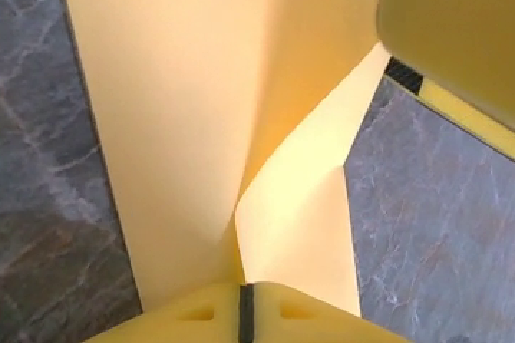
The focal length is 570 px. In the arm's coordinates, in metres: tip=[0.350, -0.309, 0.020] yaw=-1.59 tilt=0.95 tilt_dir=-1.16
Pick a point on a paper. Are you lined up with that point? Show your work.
Paper: pixel (202, 59)
Spot straight below the gripper: (216, 301)
Error right in the image ~ -0.004 m
Error up in the image ~ 0.042 m
Image right, in the arm's axes = (cos(yaw), sin(yaw)) = (cos(-1.59), sin(-1.59)) = (-0.019, -1.000)
Image up, in the arm's axes = (-sin(yaw), cos(yaw)) = (1.000, -0.019)
Move = error right * image right + error up * image up = -0.004 * (-0.019, -1.000) + 0.042 * (1.000, -0.019) = (0.042, 0.003) m
Goal = tip + move = (0.350, -0.309) + (0.042, 0.003) = (0.392, -0.306) m
Distance to move = sqrt(0.042**2 + 0.003**2) = 0.042 m
Lined up (within 0.02 m)? 0.042 >= 0.02, so no
